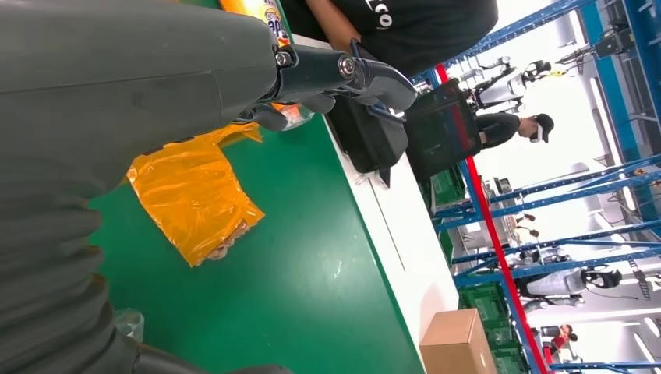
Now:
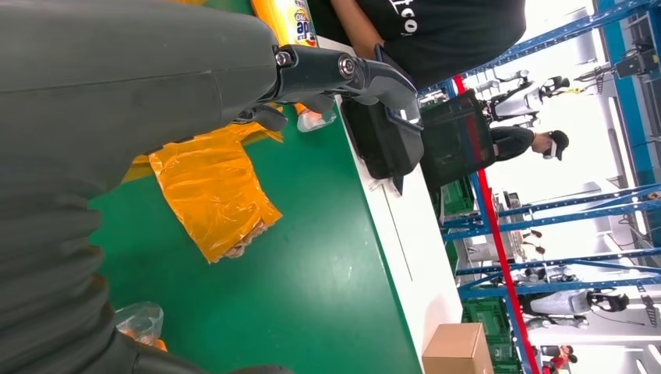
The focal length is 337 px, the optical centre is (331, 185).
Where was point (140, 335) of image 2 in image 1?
hidden
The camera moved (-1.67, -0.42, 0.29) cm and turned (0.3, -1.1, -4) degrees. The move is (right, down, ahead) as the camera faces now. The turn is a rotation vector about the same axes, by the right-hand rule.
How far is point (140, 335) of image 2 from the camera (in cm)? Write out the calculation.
Match in image 1: hidden, so can't triangulate
Depth by eye ~ 22.9 cm
